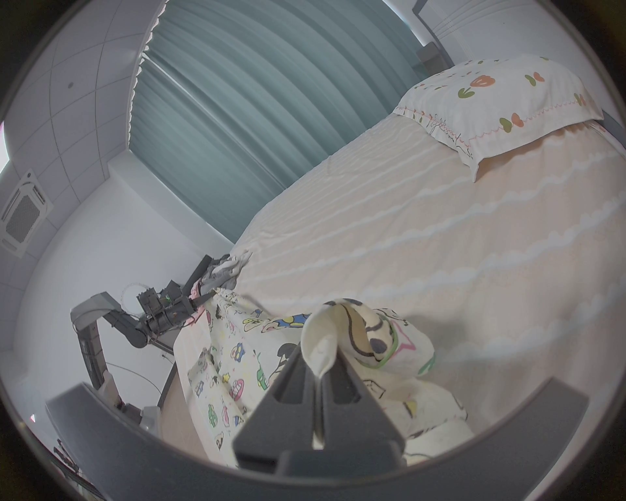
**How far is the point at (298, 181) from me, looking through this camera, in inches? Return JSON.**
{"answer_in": 47.4}

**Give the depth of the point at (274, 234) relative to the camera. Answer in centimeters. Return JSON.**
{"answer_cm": 69.5}

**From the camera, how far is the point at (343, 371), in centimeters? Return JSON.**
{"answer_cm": 6.2}

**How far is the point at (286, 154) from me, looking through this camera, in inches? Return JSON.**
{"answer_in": 54.4}

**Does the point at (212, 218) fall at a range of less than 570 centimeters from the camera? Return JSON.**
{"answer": true}

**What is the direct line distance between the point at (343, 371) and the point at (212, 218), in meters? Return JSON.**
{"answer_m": 2.838}

